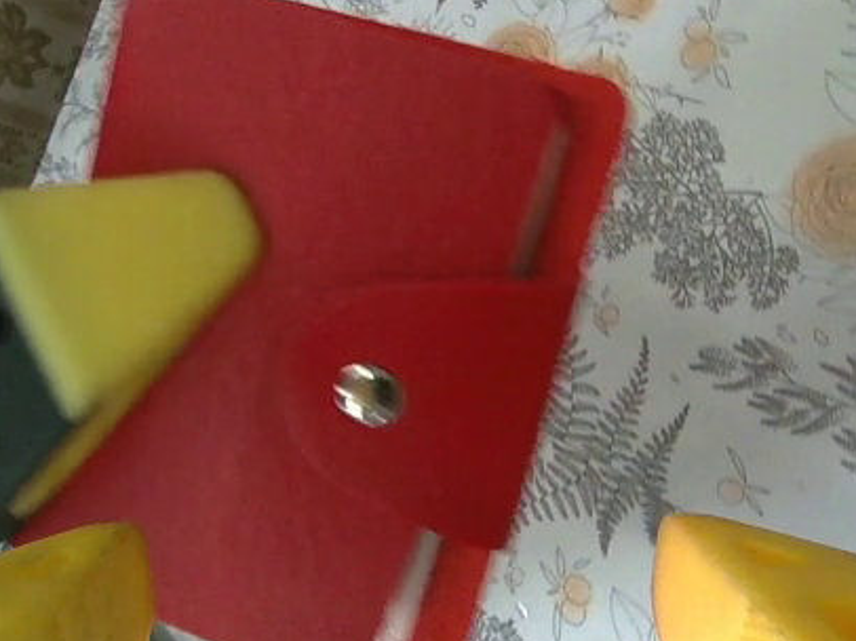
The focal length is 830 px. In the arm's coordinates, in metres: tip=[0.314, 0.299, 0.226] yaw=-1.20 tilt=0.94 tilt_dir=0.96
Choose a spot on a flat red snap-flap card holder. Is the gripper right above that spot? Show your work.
Flat red snap-flap card holder: at (342, 287)
Where the gripper would land: (815, 513)
Gap right in the picture ≈ -0.023 m
Gap up in the picture ≈ 0.039 m
Picture right, in the arm's axes = (cos(yaw), sin(yaw)) = (cos(-1.20), sin(-1.20)) = (0.362, -0.932)
Picture up, in the arm's axes = (-sin(yaw), cos(yaw)) = (0.932, 0.362)
Move = gap right * picture right + gap up * picture up = -0.023 * (0.362, -0.932) + 0.039 * (0.932, 0.362) = (0.028, 0.036) m
Target = tip + move = (0.314, 0.299) + (0.028, 0.036) = (0.342, 0.335) m
Distance to move = sqrt(0.028^2 + 0.036^2) = 0.046 m
Lined up (within 0.02 m)? 0.046 >= 0.02, so no
